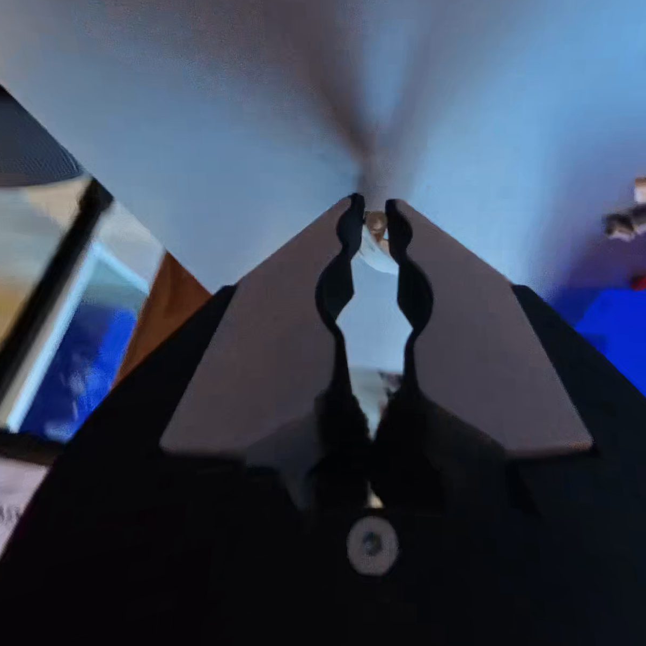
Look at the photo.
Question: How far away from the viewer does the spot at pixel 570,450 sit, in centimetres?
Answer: Its depth is about 6.3 centimetres.

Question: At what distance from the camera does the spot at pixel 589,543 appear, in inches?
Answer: About 2.0 inches from the camera.

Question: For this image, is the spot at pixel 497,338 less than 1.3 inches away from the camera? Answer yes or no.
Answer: No

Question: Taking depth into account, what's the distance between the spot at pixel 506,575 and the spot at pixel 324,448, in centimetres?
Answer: I get 3.6 centimetres.

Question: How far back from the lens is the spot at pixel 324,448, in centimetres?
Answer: Its depth is about 8.0 centimetres.

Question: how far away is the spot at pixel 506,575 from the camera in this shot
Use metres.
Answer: Its depth is about 0.050 metres.

